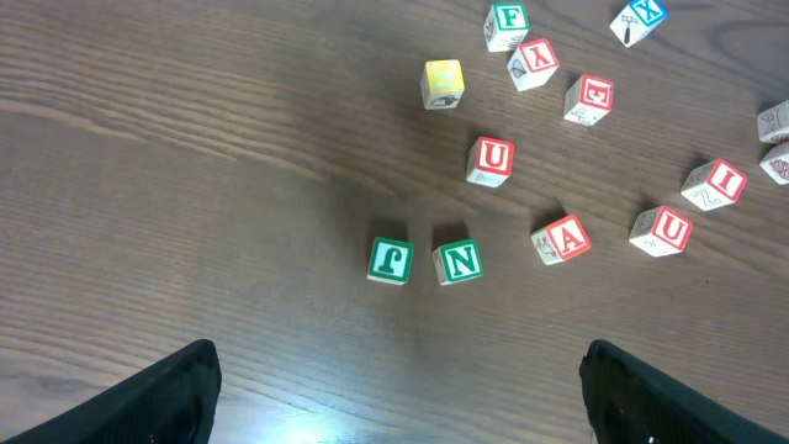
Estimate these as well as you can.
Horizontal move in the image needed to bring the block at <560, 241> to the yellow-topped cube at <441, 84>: left.
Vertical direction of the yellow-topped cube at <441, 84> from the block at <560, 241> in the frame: up
